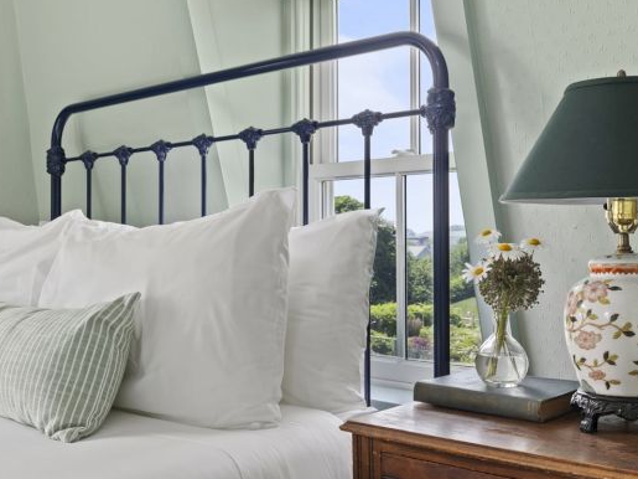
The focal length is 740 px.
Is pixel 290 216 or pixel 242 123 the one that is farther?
pixel 242 123

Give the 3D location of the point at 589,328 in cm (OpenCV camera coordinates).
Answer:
(42, 14, 115)

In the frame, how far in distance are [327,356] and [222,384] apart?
0.25 m

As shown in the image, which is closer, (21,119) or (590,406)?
(590,406)

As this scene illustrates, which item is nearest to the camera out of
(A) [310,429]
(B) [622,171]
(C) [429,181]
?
(B) [622,171]

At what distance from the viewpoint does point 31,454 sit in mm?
1232

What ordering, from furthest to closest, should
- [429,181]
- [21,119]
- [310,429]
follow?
[21,119], [429,181], [310,429]

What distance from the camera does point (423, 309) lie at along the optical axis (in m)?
2.12

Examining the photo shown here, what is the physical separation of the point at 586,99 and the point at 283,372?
78 cm

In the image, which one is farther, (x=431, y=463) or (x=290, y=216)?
(x=290, y=216)

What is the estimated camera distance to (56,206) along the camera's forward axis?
2606 millimetres

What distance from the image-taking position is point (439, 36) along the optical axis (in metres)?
1.75

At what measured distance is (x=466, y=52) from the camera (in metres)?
1.69

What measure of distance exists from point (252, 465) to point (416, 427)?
0.30 metres

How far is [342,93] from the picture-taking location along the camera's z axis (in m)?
2.32

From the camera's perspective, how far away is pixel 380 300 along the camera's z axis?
2.18 metres

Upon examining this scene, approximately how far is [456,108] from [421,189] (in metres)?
0.42

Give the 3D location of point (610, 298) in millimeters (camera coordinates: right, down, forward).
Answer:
(441, 89, 1128)

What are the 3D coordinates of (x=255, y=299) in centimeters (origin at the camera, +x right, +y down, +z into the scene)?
(-12, 12, 145)

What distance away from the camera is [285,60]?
1.97m

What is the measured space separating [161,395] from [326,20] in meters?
1.37

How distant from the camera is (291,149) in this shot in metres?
2.39

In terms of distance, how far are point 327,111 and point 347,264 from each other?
0.91 m
